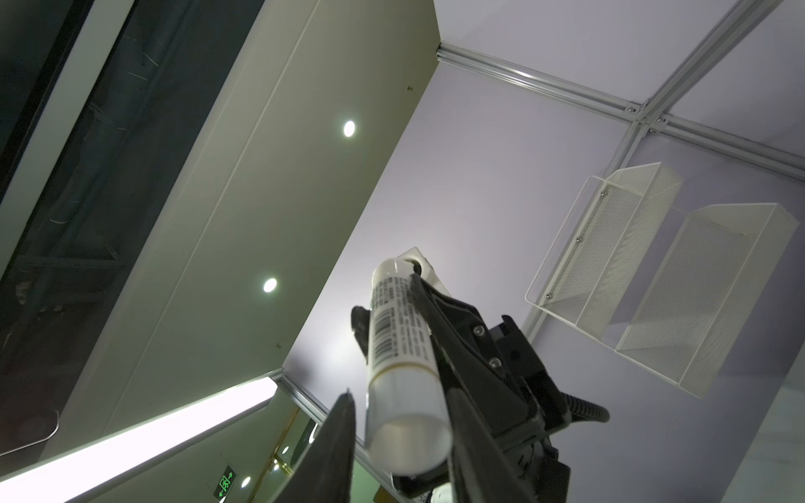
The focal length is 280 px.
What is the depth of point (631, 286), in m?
0.633
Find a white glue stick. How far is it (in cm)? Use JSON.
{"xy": [409, 432], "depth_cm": 7.6}
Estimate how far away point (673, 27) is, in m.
0.486
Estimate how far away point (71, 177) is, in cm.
137.5
